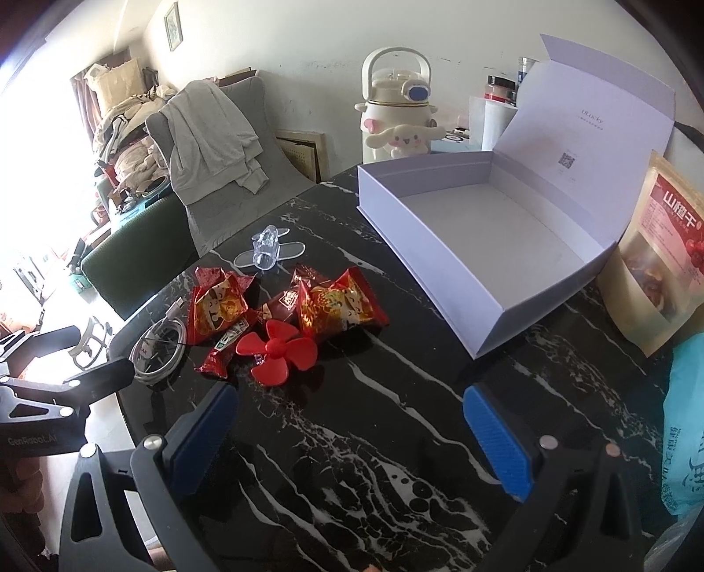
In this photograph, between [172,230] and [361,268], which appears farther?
[172,230]

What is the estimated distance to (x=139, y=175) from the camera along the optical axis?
4.173 ft

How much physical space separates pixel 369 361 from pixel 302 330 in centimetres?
5.4

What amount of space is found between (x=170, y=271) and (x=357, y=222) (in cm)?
90.2

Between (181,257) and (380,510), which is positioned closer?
(380,510)

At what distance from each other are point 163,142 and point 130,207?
3.580ft

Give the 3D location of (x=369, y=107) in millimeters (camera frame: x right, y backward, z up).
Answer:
(24, -275, 249)

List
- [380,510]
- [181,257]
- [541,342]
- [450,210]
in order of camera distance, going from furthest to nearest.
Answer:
[181,257]
[450,210]
[541,342]
[380,510]

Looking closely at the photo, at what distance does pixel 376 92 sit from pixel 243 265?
259 mm

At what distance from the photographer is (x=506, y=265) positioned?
24.1 centimetres

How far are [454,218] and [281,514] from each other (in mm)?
330

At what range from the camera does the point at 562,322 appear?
19.7 cm

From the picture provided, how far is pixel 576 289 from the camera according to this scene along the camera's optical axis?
0.668 feet

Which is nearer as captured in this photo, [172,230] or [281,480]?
[281,480]

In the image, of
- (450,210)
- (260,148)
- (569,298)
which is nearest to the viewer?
(569,298)

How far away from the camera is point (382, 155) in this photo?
30.9cm

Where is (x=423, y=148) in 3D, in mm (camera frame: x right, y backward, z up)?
(89, -284, 192)

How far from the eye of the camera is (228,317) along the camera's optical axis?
20.2cm

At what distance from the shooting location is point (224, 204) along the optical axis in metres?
0.768

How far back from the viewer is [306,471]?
0.482 feet

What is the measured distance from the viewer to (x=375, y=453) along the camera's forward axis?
6.01 inches

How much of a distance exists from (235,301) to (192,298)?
0.048 metres

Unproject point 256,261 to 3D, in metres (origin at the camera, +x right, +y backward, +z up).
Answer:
(-0.094, -0.258, 0.043)
